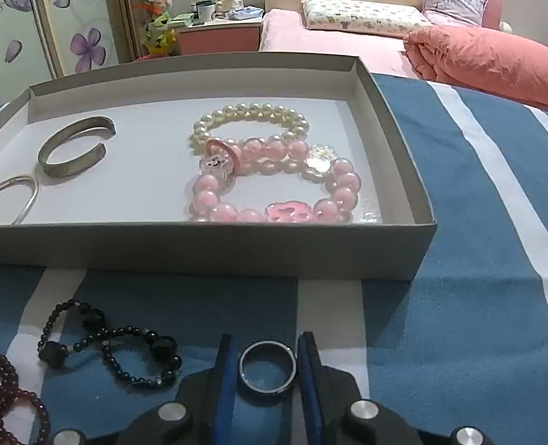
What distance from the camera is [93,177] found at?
20.1cm

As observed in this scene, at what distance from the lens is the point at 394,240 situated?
124 millimetres

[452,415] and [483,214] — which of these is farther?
[483,214]

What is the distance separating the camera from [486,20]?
5.216ft

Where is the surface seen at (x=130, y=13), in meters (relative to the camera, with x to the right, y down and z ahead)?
(-0.843, -1.293, 1.708)

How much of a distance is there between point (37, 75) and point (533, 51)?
1.888 meters

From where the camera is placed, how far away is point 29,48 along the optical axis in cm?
104.3

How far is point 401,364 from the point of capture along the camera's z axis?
0.383 ft

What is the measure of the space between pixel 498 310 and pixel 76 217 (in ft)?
0.729

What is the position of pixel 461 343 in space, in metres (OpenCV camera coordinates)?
(0.077, 0.047, 0.121)

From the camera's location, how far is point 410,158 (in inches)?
6.01

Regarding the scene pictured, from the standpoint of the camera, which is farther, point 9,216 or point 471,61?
point 471,61

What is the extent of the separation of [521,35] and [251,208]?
8.637 feet

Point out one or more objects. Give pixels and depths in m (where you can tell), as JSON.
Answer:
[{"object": "silver ring", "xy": [268, 374]}, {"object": "grey tray", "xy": [167, 249], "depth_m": 0.132}, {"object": "nightstand", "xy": [218, 33], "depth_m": 1.644}, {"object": "black bead bracelet", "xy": [111, 345]}, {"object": "white pearl bracelet", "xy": [252, 113]}, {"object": "bed", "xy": [360, 50], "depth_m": 1.270}]

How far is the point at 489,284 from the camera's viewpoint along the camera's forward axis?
0.141 metres

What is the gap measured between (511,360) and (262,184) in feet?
0.492

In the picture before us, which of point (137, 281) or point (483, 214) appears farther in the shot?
point (483, 214)

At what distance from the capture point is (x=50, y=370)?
0.113m
